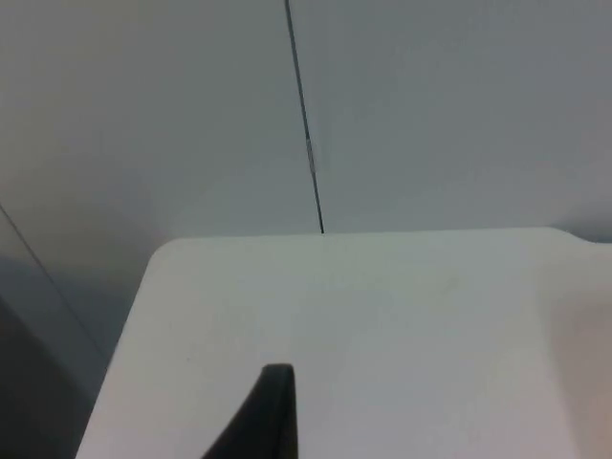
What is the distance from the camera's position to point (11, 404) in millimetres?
981

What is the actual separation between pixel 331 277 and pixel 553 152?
0.274 meters

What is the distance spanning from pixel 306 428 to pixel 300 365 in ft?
0.229

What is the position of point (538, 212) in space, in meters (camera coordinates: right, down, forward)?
(0.265, -0.032, 0.683)

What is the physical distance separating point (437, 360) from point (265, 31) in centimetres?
35.6

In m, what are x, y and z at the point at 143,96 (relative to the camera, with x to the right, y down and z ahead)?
(-0.170, -0.147, 0.604)

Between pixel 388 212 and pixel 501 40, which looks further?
pixel 388 212

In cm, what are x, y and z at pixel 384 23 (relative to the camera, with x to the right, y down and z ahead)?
(6.7, -19.5, 53.0)

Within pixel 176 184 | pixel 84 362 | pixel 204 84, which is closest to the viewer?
pixel 204 84

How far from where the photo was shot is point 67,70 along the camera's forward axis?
0.588 m

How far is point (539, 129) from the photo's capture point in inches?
23.63

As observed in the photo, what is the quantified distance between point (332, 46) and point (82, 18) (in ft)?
0.759

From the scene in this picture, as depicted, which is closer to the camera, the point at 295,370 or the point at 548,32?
the point at 548,32

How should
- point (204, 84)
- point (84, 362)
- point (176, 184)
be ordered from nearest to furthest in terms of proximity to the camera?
point (204, 84) < point (176, 184) < point (84, 362)

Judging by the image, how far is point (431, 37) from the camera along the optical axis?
21.14 inches

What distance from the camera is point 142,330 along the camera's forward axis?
65.3 centimetres

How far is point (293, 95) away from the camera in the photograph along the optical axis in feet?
1.934

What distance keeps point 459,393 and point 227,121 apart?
358 millimetres

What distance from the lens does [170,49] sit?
0.562 metres

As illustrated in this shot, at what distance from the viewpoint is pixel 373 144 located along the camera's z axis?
62.8 cm

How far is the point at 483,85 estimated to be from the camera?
56.8cm

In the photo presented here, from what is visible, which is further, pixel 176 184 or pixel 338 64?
pixel 176 184

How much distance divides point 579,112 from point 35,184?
1.996 feet
